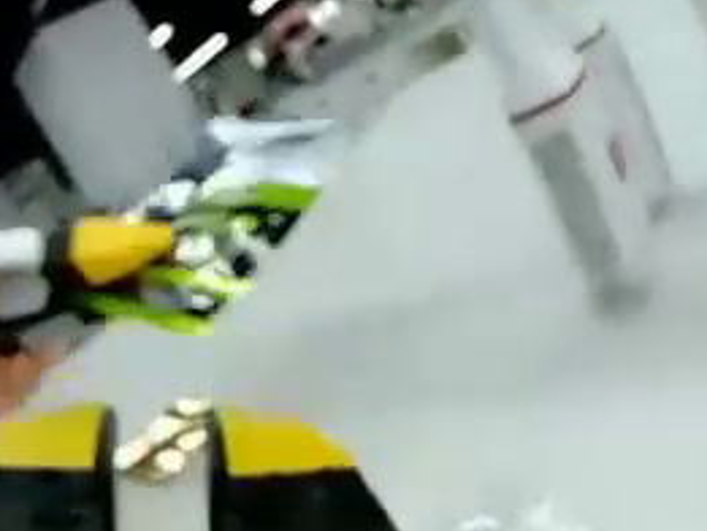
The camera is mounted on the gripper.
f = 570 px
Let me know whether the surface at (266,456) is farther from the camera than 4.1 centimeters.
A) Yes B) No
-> A)
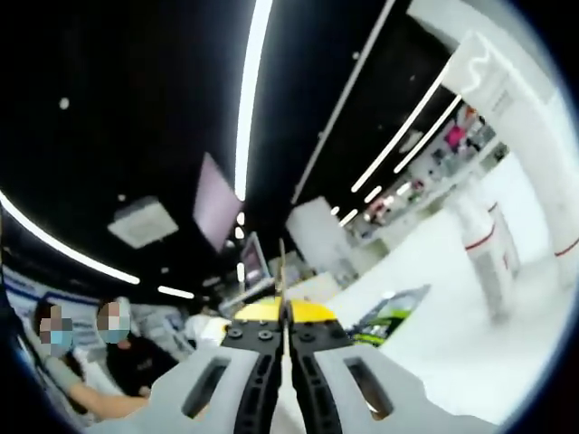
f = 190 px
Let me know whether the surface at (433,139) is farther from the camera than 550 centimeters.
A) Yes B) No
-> B)
